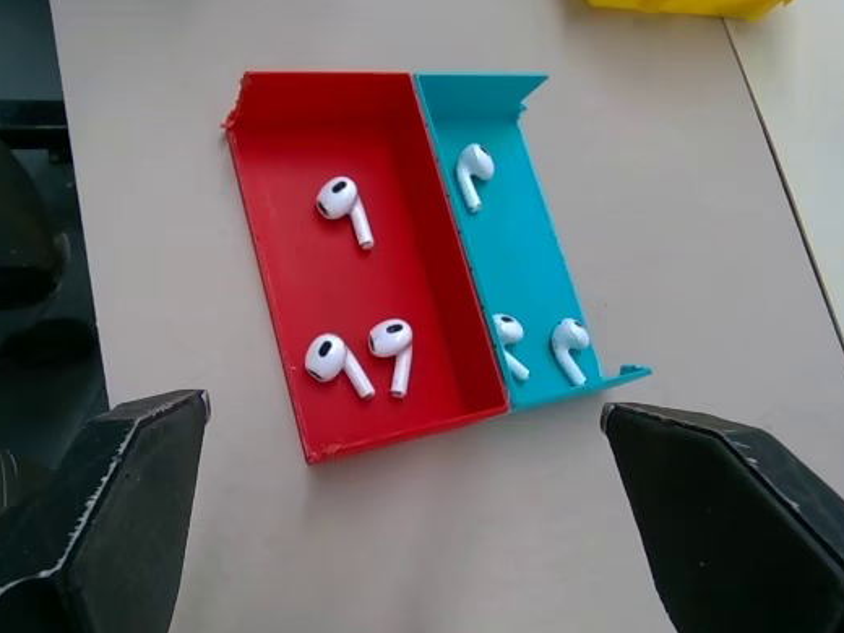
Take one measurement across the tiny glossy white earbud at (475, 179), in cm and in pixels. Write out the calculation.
Physical span ≈ 3.0 cm
Edges: (475, 145), (475, 211)
Apparent span = 211 − 145 = 66 px
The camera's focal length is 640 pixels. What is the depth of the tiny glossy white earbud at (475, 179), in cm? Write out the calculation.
Depth = focal length × physical span ÷ apparent span = 640 × 3.0 ÷ 66 = 29.1 cm
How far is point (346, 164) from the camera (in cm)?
28.1
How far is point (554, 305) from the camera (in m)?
0.297
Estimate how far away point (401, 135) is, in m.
0.281
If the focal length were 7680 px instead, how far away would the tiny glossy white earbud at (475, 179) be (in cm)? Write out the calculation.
Depth = focal length × physical span ÷ apparent span = 7680 × 3.0 ÷ 66 = 349.1 cm
